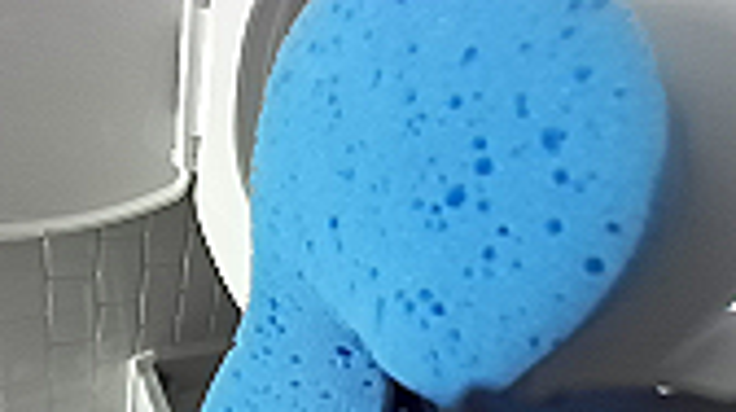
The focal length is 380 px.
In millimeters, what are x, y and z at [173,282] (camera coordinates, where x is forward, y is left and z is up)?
(825, 399, -158)

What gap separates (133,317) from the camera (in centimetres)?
81.0

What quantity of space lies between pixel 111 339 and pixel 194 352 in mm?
185

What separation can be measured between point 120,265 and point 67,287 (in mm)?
90

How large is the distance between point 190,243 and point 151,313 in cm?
18.4

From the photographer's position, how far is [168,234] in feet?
2.520

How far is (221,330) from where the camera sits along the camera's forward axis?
968 mm

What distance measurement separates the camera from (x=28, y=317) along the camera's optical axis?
2.246 ft

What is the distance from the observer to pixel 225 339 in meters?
0.979

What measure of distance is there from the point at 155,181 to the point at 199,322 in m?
0.605

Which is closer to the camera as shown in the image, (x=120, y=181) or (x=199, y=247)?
(x=120, y=181)

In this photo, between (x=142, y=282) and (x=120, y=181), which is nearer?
(x=120, y=181)

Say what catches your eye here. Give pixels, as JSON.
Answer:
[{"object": "sponge", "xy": [462, 199]}]

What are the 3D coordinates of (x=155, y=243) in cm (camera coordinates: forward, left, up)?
(76.1, 40.3, -6.7)

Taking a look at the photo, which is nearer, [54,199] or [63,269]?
[54,199]

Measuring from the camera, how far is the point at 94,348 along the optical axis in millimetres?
788

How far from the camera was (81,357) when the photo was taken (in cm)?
77.9

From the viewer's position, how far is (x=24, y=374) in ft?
2.383
